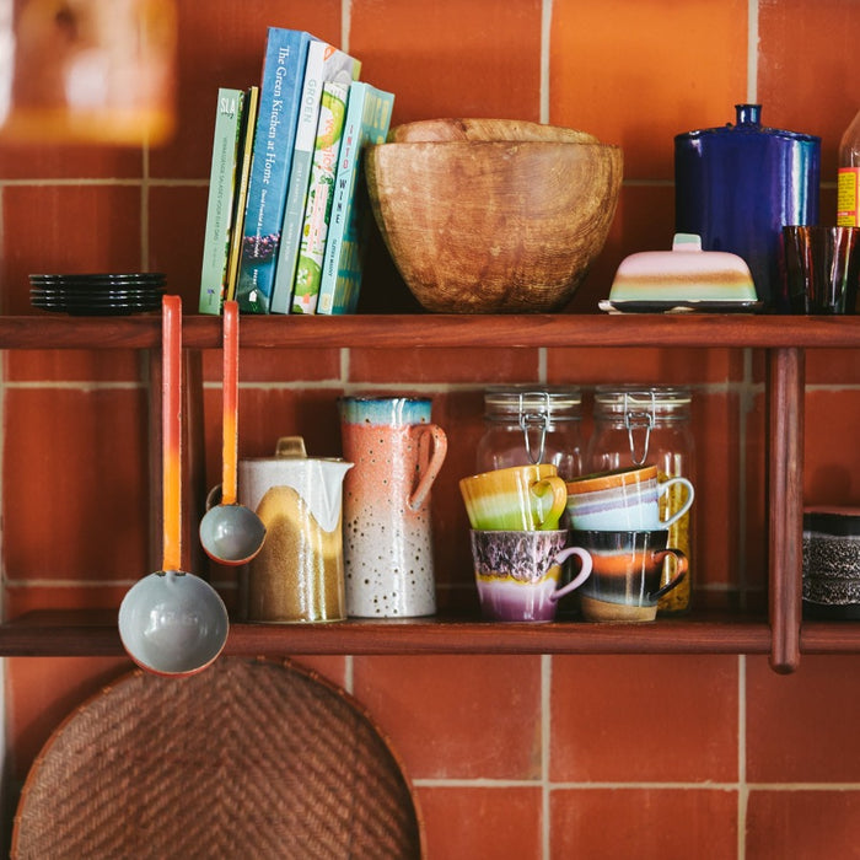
Teleop here, how wide is the glass storage jar near (x=657, y=446) so I can set the jaws? Give it in m. Answer: 0.10 m
Longest visible extent of the blue ceramic canister? Give it in m. Answer: 0.19 m
Before the grasp: does the speckled pink pitcher fit within a 0.032 m grip aperture? Answer: no
Please work out how wide the wooden bowl near (x=493, y=219) is. Give it in m. Answer: 0.21 m
Before I go further, how long is the glass storage jar near (x=657, y=446)? Give it in m. Answer: 0.22 m
